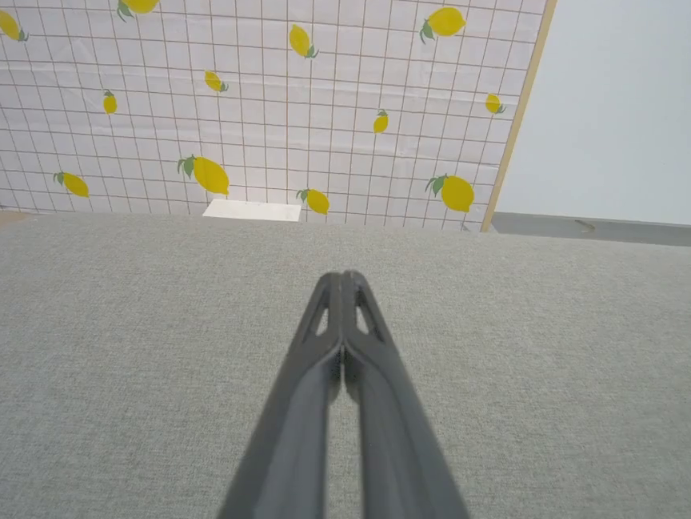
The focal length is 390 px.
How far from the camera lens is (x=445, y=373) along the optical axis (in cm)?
27.5

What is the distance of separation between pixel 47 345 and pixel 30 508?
0.121 m

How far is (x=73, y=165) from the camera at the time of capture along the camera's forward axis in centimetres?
90.9

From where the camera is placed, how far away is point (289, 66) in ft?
2.636

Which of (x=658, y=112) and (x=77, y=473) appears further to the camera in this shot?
(x=658, y=112)

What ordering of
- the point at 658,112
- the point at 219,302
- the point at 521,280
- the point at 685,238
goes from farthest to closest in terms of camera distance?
the point at 685,238 → the point at 658,112 → the point at 521,280 → the point at 219,302

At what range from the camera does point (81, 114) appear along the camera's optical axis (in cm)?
84.2

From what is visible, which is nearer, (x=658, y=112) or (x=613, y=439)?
(x=613, y=439)

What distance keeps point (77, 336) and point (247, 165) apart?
0.703m

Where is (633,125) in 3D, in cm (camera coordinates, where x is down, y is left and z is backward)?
(-35.7, -76.2, -105.9)

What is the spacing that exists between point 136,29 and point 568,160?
3.638 feet

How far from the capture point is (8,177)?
36.27 inches

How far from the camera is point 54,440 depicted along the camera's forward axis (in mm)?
211

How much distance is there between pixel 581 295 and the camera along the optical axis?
36.8 centimetres

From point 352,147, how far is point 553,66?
1.793 feet

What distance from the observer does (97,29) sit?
750 millimetres

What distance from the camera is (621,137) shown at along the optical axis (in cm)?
107.5

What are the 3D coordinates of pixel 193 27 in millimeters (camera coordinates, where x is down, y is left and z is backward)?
(-461, 301, -757)

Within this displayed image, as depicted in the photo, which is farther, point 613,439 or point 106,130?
point 106,130

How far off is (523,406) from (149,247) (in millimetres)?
353

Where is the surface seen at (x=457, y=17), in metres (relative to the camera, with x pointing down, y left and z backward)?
(-0.471, -0.216, -0.765)

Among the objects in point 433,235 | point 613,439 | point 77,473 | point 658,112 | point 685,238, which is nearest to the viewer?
point 77,473

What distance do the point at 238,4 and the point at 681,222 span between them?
137.9cm
